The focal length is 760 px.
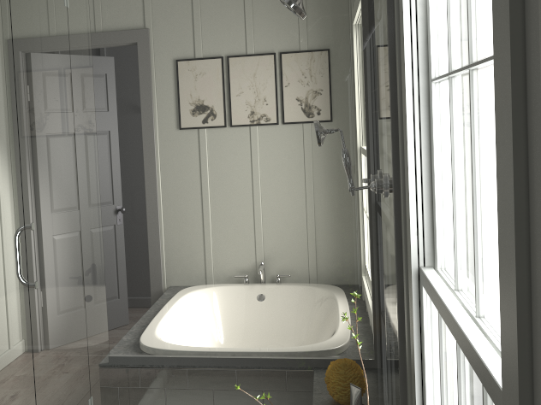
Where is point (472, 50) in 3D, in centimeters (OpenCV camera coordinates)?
(33, -25, 130)

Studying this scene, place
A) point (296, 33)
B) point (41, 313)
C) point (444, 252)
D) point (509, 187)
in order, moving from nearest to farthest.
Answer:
1. point (509, 187)
2. point (444, 252)
3. point (296, 33)
4. point (41, 313)

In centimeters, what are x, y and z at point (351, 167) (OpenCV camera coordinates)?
(21, -10, 206)

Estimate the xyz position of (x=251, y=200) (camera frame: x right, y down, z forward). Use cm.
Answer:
(-5, -1, 209)

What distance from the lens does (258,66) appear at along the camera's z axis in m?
2.05

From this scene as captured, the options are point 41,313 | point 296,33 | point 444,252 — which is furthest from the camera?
point 41,313

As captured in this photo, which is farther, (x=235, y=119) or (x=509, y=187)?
(x=235, y=119)

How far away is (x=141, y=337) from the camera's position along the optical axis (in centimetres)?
215

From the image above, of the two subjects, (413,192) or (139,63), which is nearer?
(413,192)

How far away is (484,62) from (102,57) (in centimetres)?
121

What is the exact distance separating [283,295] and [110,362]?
54 centimetres

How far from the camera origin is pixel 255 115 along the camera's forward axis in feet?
6.77

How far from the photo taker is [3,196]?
7.01 feet

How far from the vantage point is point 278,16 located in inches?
80.1

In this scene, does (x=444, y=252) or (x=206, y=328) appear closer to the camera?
(x=444, y=252)

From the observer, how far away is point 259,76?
2.05 m

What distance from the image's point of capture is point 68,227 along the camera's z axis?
7.00ft

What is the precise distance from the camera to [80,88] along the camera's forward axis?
2090mm

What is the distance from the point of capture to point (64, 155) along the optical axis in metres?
2.11

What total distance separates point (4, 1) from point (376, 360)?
1.44 m

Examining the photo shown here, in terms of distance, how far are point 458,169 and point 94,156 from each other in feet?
3.46

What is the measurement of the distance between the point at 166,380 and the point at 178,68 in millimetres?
887

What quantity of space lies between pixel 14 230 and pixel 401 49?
3.89ft
